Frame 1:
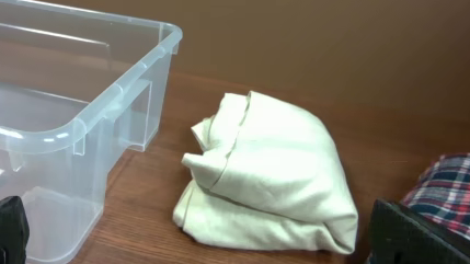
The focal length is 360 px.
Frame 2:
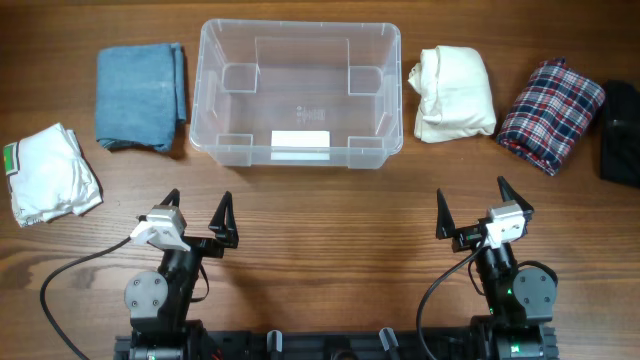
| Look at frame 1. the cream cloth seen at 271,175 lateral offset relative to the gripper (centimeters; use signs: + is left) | -5.5 |
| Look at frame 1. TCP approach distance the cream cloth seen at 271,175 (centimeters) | 17.8 |
